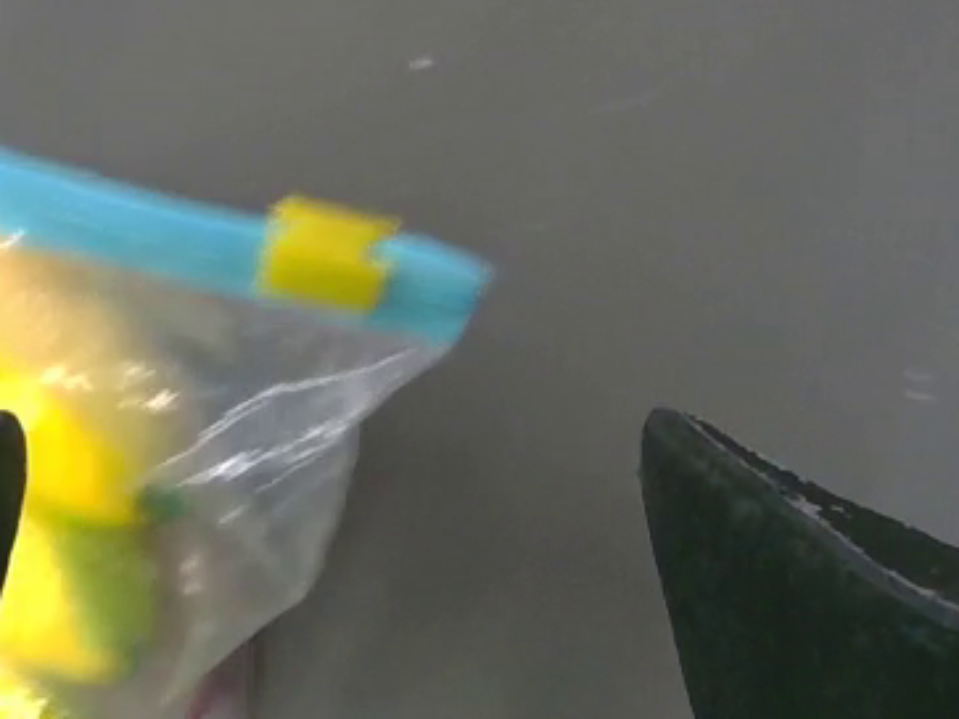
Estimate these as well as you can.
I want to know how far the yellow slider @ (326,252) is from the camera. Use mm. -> 100 millimetres.
